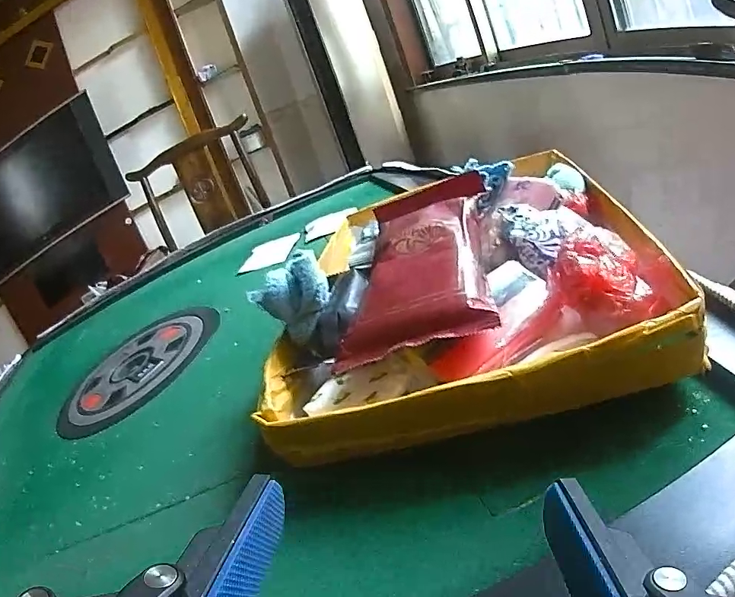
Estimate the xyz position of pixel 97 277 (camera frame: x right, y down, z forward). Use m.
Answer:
(-1.767, -0.200, 2.721)

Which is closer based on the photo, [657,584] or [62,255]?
[657,584]

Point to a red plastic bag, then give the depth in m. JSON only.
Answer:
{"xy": [600, 271], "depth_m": 0.218}

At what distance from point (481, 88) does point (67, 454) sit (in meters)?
1.795

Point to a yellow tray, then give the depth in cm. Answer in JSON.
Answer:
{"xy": [479, 398], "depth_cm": 19.6}

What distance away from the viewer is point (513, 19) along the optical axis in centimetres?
157.7

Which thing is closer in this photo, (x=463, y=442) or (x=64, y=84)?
(x=463, y=442)

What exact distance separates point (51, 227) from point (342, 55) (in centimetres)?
200.7

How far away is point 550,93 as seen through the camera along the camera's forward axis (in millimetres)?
1292

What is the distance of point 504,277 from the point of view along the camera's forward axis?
26.0 cm

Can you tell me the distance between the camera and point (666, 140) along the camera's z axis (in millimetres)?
911

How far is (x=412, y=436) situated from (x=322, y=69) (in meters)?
2.376

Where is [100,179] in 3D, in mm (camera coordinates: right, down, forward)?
(-1616, -776, 2468)

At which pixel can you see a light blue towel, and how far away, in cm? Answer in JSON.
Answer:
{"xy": [300, 297], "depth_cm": 29.1}

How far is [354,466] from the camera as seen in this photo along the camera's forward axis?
23.9cm

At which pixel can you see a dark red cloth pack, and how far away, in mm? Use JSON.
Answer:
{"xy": [425, 271], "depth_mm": 249}

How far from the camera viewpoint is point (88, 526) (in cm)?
26.8

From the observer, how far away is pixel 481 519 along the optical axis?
0.594ft

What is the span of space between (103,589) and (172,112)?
2831 mm

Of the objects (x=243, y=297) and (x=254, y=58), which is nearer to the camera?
(x=243, y=297)

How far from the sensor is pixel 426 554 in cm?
17.5
